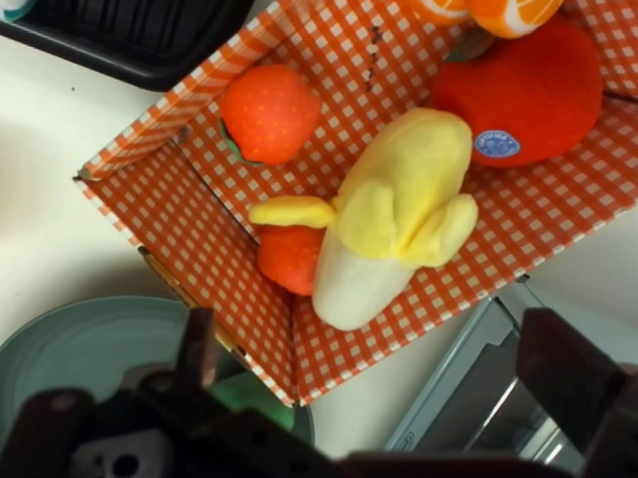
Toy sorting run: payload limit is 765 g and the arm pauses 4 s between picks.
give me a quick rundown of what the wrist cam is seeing A fabric box with an orange and white gingham lining sits on a white surface, holding soft toy fruit including a banana, a strawberry and a big red fruit. Around it are a black tray, a round grey-green dish and part of a grey appliance with a dark window. Dark gripper parts show along the bottom edge.
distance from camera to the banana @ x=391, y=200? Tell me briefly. 275 mm from the camera.
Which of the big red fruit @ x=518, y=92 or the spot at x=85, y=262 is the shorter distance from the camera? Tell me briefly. The closer one is the big red fruit @ x=518, y=92.
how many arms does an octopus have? An octopus has eight arms.
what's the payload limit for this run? The payload limit is 765 g.
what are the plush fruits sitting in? a gingham-lined fabric box
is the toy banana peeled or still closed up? partly peeled
